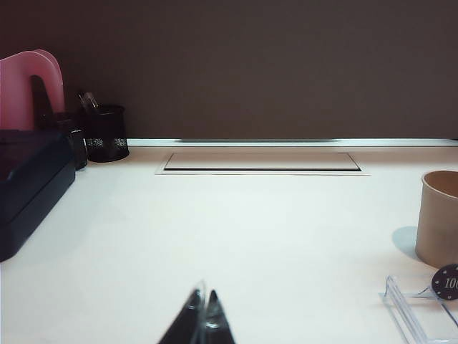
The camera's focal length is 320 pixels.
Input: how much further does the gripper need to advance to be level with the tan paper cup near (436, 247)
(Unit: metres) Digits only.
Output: 0.20
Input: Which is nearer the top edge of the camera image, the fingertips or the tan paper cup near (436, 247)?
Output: the tan paper cup near (436, 247)
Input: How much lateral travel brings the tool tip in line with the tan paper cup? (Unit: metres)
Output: right: 0.22
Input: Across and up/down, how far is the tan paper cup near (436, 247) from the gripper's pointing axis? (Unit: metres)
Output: right: 0.22 and down: 0.16
